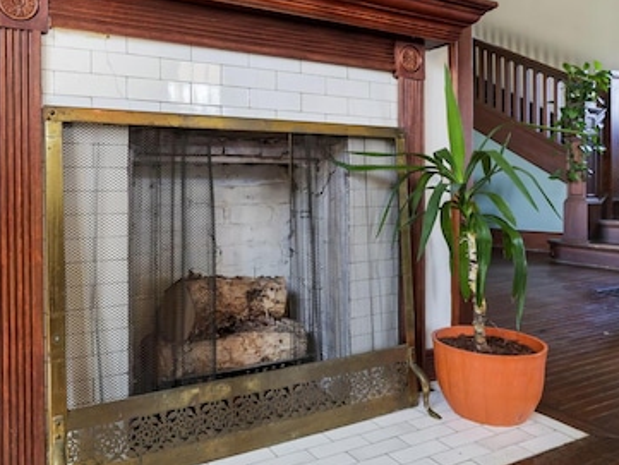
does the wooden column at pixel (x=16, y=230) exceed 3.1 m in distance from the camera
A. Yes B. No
B.
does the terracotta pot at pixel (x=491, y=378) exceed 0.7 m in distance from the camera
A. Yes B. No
A.
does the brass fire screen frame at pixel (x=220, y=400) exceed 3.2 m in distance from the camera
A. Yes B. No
B.
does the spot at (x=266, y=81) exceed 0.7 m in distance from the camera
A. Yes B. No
A.
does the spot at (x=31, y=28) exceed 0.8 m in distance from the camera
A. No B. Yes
B.
